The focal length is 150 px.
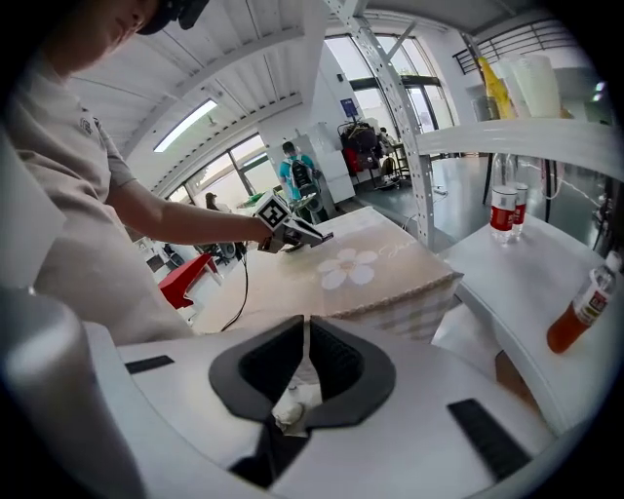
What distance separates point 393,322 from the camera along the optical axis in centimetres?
29.8

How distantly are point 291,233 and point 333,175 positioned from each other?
2.918m

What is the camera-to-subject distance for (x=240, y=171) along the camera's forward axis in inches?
133.33

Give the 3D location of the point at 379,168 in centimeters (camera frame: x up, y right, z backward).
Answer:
(176.7, 159.2, -296.4)

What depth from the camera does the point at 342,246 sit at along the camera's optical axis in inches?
20.43

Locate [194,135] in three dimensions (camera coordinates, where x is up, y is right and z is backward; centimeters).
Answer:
(231.0, -242.9, -219.6)

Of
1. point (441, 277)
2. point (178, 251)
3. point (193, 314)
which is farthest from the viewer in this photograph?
point (178, 251)

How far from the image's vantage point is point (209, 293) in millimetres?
2267

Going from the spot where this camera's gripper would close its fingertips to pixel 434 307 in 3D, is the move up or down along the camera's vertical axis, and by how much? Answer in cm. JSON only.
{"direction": "down", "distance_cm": 9.6}

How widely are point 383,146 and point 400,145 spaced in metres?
0.422

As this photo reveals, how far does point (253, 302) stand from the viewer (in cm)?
42.9

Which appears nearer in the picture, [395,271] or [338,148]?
[395,271]

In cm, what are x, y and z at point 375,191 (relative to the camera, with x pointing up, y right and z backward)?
(110.0, 134.2, -276.5)

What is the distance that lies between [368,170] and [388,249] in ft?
11.214

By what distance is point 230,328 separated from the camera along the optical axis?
1.179ft

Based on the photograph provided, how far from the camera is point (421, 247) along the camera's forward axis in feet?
1.126

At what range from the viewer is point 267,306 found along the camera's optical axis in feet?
1.287

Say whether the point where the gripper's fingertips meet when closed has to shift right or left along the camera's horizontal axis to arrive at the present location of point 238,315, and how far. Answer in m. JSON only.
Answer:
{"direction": "left", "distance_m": 0.210}

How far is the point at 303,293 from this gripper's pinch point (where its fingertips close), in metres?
0.288

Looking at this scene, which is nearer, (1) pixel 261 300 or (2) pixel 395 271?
(2) pixel 395 271

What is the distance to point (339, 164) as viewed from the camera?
2.777m

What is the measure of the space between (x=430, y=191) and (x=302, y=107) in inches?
149.75

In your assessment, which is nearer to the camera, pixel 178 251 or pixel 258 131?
pixel 258 131

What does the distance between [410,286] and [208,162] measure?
15.475ft

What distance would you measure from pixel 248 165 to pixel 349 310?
4.113 metres

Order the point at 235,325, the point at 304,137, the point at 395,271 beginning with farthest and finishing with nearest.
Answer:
1. the point at 304,137
2. the point at 235,325
3. the point at 395,271

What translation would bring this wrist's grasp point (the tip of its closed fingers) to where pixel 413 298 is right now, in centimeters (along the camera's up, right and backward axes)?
(-5.9, 22.6, -15.7)
